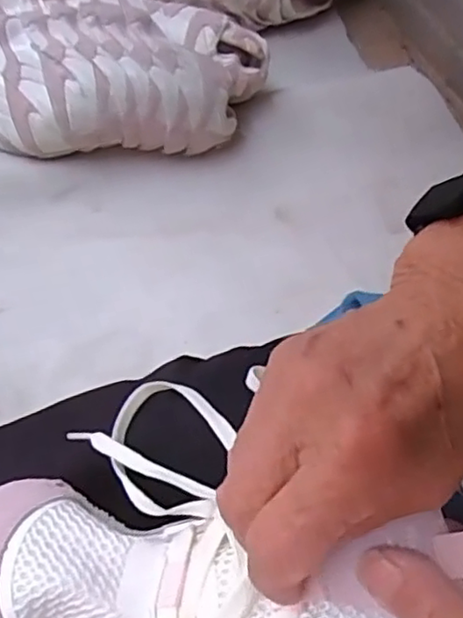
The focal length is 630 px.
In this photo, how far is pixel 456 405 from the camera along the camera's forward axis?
0.20m

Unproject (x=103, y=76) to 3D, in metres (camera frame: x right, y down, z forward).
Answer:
(-0.162, -0.295, 0.805)

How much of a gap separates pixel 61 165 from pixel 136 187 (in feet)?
0.35

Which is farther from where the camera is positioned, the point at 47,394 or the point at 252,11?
the point at 252,11

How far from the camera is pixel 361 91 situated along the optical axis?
985 millimetres

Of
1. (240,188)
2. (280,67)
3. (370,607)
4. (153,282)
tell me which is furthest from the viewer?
(280,67)

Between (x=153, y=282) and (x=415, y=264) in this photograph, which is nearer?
(x=415, y=264)

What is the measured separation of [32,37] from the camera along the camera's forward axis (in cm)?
84.5

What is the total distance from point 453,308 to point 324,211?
68.2cm

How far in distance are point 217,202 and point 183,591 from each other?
0.69m

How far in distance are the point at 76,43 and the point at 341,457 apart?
0.79m

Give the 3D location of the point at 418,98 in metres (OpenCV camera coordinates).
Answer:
(0.295, -0.331, 0.969)

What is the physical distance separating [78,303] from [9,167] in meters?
0.24

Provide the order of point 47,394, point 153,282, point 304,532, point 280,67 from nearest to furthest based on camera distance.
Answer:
point 304,532 → point 47,394 → point 153,282 → point 280,67

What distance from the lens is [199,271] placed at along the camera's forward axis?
2.658 ft

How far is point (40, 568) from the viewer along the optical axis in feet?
0.76

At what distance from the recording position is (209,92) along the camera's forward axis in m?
0.83

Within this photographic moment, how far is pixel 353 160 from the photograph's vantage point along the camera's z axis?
92.0cm

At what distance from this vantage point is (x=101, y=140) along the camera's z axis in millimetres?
853

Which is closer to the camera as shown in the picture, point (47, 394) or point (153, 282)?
point (47, 394)

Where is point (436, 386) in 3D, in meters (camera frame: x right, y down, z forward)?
(0.063, 0.024, 0.192)

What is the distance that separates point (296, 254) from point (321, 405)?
65.8 centimetres

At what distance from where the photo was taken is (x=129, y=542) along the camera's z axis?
0.800 feet
